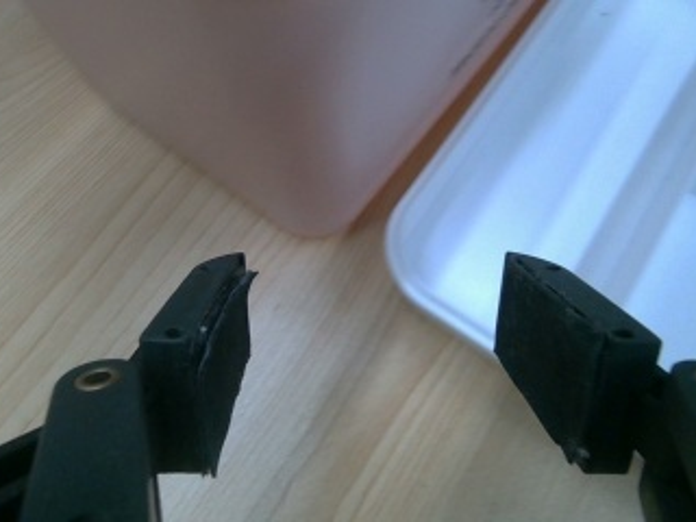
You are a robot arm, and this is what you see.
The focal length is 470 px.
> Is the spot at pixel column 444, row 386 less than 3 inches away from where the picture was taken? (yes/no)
No
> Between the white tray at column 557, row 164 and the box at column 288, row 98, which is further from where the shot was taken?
The white tray is further.
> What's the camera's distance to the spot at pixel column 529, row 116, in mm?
That's 213 millimetres.
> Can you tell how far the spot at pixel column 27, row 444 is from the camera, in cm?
Estimated at 5.9 centimetres.
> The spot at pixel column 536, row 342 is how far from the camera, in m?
It's about 0.089 metres away.
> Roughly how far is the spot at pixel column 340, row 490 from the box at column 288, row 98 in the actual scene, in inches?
Close to 5.0 inches.
